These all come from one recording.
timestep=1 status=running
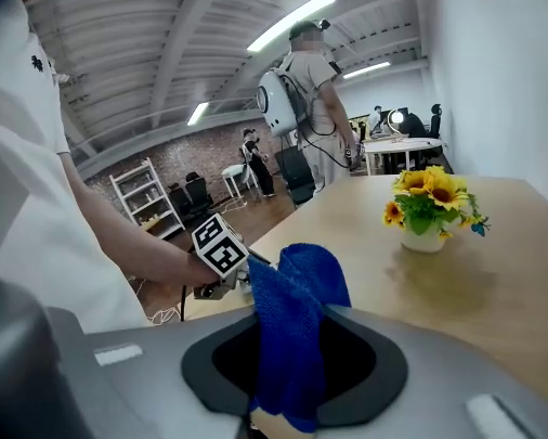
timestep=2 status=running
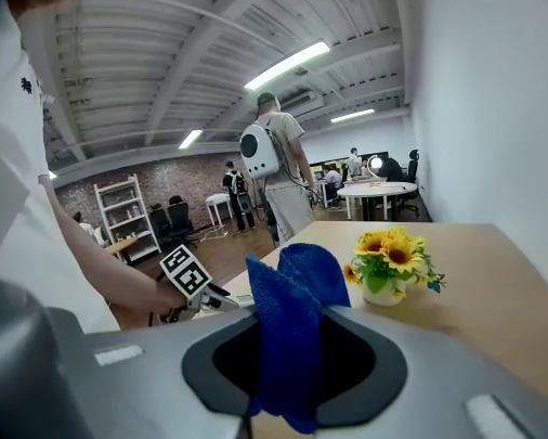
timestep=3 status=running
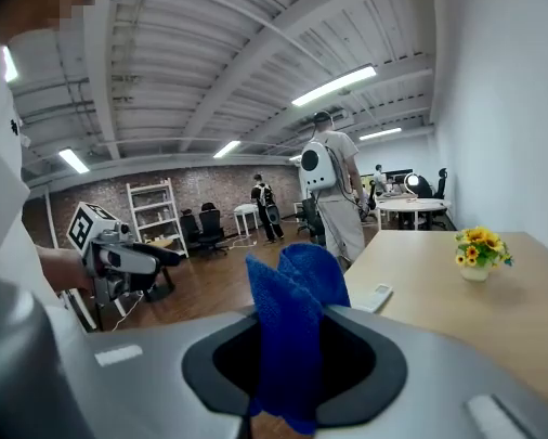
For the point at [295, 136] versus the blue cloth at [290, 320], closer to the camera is the blue cloth at [290, 320].
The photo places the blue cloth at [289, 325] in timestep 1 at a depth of eight centimetres.
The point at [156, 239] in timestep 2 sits three hundred forty-seven centimetres from the camera.
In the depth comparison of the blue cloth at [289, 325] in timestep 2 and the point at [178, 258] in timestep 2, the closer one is the blue cloth at [289, 325] in timestep 2.
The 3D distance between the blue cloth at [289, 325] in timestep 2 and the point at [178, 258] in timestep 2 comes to thirty centimetres.
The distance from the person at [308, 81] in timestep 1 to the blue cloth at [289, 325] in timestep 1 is one hundred thirteen centimetres.
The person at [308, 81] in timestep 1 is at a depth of seventy-nine centimetres.
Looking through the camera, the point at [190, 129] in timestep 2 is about three hundred thirty-nine centimetres away.
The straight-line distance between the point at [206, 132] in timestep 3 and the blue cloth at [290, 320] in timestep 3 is four hundred twenty-nine centimetres.
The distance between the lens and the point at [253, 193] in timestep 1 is four hundred forty-two centimetres.
